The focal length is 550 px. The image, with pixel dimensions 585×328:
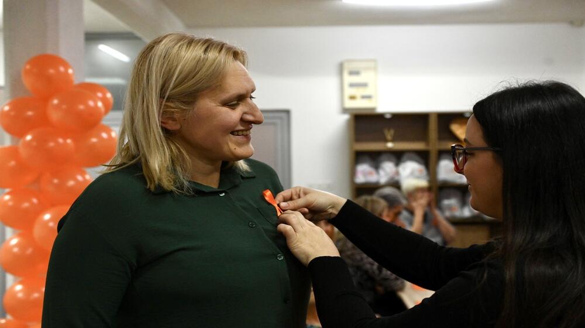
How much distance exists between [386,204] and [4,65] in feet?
8.39

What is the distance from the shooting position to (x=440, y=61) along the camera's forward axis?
231 inches

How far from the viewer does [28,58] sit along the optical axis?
10.6 feet

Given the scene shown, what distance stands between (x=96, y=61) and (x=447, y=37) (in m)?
3.74

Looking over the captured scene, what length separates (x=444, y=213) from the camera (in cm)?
548

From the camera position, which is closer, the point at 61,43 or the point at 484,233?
the point at 61,43

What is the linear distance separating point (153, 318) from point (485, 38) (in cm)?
553

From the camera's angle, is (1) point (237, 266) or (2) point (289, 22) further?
(2) point (289, 22)

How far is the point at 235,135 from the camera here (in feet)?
4.36

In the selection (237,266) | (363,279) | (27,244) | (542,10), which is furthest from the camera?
(542,10)

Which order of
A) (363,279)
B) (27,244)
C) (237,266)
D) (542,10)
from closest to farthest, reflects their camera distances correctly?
(237,266), (27,244), (363,279), (542,10)

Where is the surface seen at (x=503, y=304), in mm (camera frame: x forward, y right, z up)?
(1096, 420, -279)

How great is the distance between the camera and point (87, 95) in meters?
2.88

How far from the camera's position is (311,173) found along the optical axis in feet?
19.4

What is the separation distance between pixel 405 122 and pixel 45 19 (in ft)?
12.0

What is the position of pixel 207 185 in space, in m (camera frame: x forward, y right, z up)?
(1.32, -0.20, -0.05)

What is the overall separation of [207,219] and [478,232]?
4.82m

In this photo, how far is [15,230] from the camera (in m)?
3.41

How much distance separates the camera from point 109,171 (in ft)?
4.05

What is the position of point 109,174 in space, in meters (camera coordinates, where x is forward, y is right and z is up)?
(1.19, -0.40, -0.02)

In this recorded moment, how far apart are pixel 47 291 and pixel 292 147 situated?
4857 mm

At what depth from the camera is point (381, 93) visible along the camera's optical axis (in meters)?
5.87

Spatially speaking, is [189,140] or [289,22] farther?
[289,22]
